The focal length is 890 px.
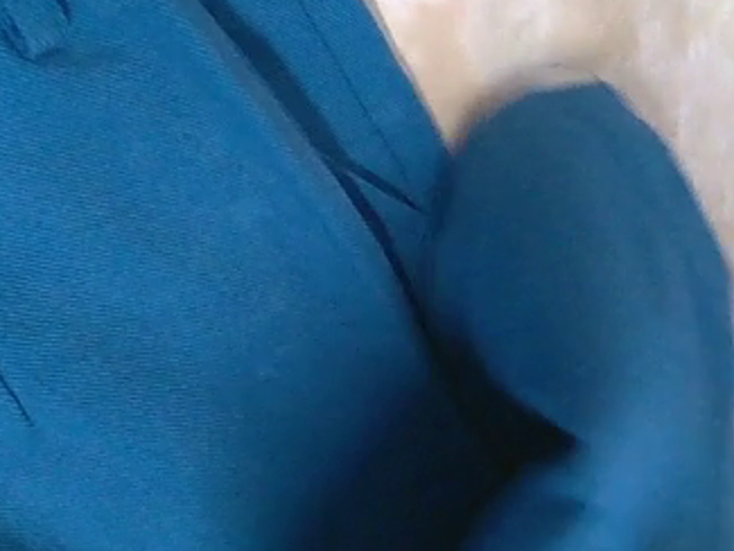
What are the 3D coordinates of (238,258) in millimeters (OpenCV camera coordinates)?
(-37, -5, 258)

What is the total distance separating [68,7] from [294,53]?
73mm

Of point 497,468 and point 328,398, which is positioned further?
point 497,468

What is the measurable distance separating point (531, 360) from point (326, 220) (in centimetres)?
7.8

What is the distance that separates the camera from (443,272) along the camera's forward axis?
30.0 centimetres

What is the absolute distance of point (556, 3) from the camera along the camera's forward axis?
1.076ft

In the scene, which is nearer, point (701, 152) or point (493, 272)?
point (493, 272)

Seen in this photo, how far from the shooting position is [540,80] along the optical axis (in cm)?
33.3

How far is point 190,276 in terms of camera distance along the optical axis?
0.821ft

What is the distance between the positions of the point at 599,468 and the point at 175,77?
17.1 cm

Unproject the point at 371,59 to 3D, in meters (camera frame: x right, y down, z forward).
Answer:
(0.001, -0.068, 0.281)

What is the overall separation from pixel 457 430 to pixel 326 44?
14.2cm

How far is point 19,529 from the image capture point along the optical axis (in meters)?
0.234

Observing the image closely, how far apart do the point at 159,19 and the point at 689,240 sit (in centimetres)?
23.2

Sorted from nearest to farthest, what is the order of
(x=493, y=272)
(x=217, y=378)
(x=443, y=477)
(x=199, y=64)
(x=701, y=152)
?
(x=199, y=64), (x=217, y=378), (x=493, y=272), (x=443, y=477), (x=701, y=152)

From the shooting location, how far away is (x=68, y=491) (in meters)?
0.241

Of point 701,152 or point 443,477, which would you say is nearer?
point 443,477

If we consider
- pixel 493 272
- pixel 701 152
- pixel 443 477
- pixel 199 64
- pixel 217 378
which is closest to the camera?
pixel 199 64

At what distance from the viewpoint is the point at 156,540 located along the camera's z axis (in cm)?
26.1

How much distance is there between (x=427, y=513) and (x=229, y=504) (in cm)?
7.8

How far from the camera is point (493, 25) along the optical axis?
0.315 meters

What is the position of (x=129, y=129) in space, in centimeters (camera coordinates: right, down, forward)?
(-6.2, -3.8, 22.9)

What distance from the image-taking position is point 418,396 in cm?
31.0
